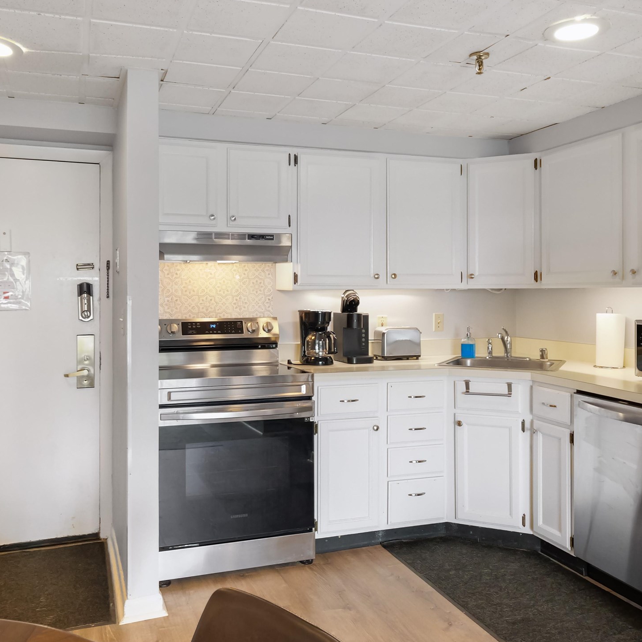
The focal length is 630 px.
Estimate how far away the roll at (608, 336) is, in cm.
327.4
